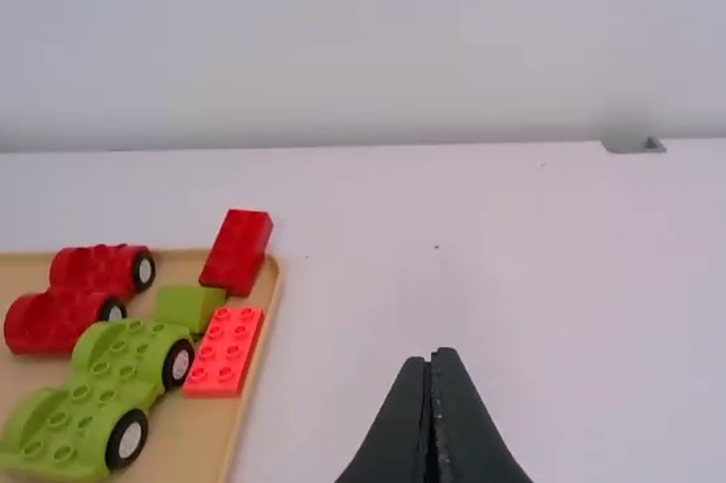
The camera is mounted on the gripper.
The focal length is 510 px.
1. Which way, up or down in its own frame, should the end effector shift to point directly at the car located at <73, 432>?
Go down.
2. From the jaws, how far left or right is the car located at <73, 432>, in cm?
Around 17.5 cm to the left.
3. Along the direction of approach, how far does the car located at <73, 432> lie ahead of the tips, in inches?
4.0 in or so.
